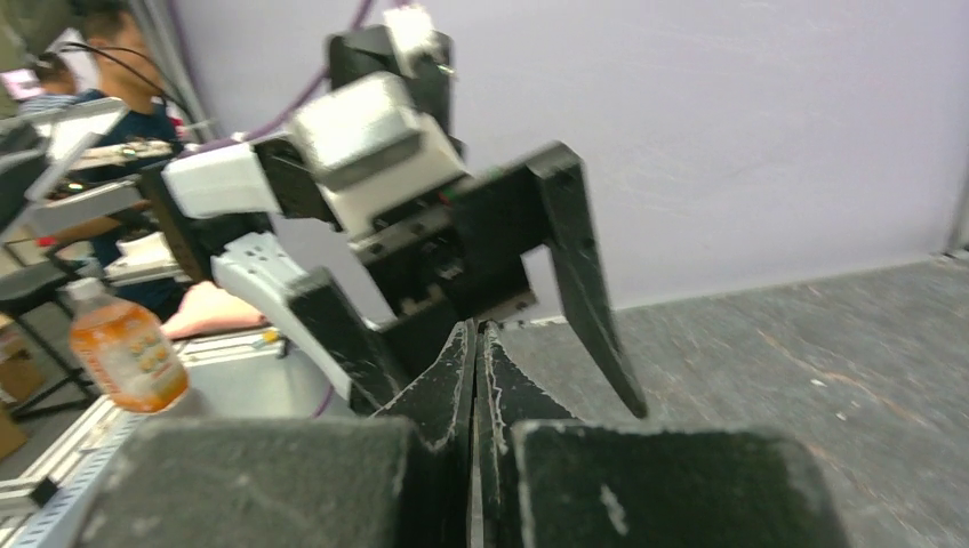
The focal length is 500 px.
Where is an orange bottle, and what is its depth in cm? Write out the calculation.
Pixel: (122, 348)
Edge pixels: (76, 282), (167, 406)
Apparent size = sqrt((167 - 76)^2 + (406 - 282)^2) = 154 px
Actual size ≈ 20.1 cm
Depth = focal length * actual size / apparent size = 500 * 20.1 / 154 = 65.3 cm
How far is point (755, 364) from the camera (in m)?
0.55
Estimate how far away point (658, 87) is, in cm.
62.6
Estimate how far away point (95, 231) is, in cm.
119.9
